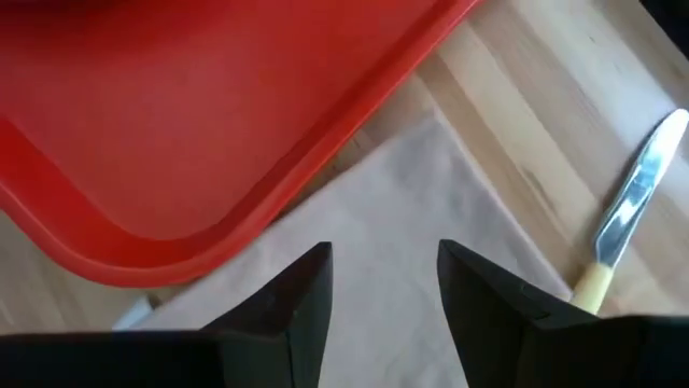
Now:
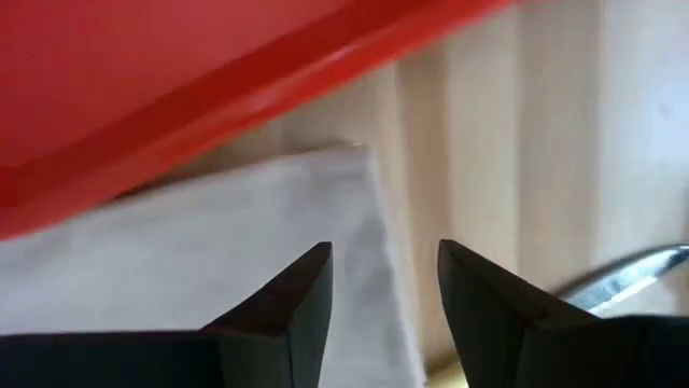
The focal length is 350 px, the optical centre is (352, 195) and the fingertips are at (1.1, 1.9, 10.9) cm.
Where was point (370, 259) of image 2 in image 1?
[470, 190]
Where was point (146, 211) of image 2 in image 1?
[310, 211]
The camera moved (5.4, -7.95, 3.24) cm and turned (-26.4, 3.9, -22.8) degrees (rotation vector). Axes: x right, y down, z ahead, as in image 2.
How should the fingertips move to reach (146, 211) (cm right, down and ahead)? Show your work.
Match in image 1: (310, 211)
Lens distortion: small
Corrected for the turn = (310, 211) rotated by (26.4, -3.9, 22.8) degrees = (312, 19)
Parallax in y = 19 − 211 = -192 px
Pixels from centre = 19 − 195 = -176 px
Depth = (focal length × move down − pixels from centre × move ahead) ÷ parallax = (350 × (-7.95) − (-176) × 3.24) ÷ (-192) = (-2782.5 − (-570.24)) ÷ (-192) = -2212.26 ÷ (-192) = 11.5 cm
Right of the camera = (x − centre x) × depth ÷ focal length = (146 − 352) × 11.5 ÷ 350 = -6.8 cm
Down from the camera = (y − centre y) × depth ÷ focal length = (211 − 195) × 11.5 ÷ 350 = 0.5 cm
From the fingertips = (right, down, depth) − fingertips = (-6.8, 0.5, 11.5) − (1.1, 1.9, 10.9) = (-7.9, -1.4, 0.6) cm
Between the fingers? no
